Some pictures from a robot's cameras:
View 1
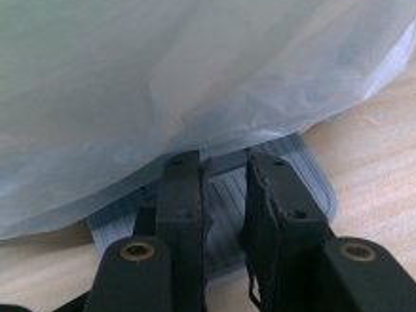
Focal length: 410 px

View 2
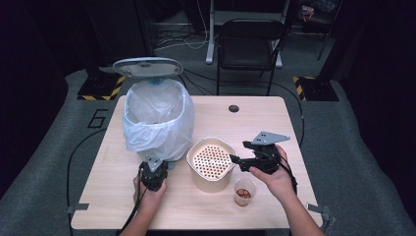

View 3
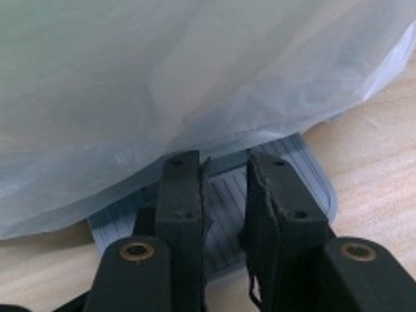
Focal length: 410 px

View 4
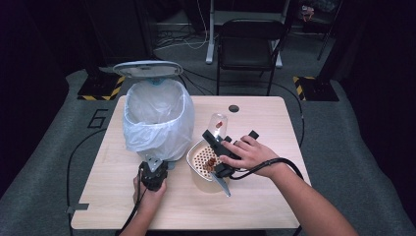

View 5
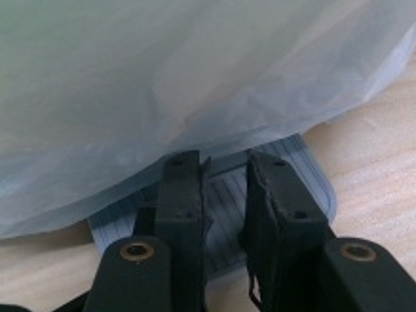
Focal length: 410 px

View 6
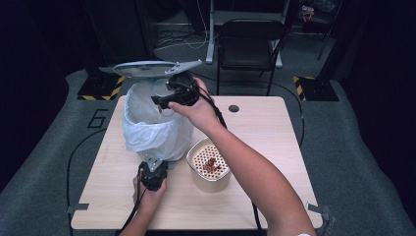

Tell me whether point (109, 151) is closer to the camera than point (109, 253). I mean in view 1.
no
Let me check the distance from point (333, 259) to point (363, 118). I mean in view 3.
about 10.4 centimeters
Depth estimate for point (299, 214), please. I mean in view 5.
about 7.6 centimeters
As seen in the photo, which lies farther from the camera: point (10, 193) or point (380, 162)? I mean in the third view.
point (380, 162)
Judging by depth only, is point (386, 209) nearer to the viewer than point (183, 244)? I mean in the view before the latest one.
no
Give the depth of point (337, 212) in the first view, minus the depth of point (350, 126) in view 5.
-2.3 centimeters
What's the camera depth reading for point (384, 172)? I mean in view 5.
about 14.4 centimeters
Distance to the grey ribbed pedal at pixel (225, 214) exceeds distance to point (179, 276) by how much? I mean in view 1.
about 4.0 centimeters
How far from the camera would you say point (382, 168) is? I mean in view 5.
about 14.5 centimeters
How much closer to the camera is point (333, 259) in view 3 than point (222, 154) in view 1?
5.0 centimeters
